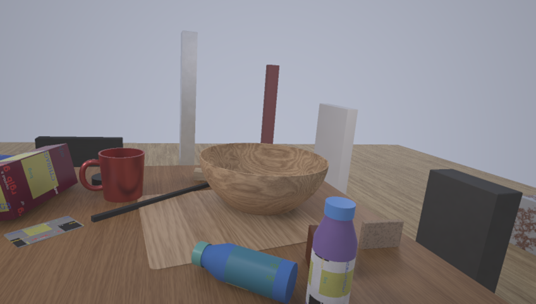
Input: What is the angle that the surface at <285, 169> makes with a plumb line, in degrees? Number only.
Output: 33
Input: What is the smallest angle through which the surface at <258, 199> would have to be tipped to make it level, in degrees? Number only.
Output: 59
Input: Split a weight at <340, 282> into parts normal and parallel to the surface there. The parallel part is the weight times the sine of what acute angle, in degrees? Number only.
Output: 90
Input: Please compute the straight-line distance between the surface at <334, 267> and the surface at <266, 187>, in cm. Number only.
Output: 21.5
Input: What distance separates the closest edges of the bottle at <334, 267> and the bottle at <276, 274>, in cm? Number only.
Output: 1.9
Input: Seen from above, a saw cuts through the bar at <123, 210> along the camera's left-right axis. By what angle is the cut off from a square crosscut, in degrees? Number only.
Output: 35
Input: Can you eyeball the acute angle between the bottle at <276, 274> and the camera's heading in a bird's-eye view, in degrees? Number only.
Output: 69
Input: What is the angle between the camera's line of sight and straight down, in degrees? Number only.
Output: 77
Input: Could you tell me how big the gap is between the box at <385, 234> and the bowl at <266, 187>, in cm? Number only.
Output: 10.1
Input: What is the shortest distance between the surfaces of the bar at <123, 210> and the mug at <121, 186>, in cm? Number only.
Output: 2.6
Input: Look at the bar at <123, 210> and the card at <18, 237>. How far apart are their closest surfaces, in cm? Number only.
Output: 1.5
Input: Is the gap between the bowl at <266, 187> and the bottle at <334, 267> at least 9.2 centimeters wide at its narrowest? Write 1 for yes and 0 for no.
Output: 1
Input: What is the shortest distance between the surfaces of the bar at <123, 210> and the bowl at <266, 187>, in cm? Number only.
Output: 4.1
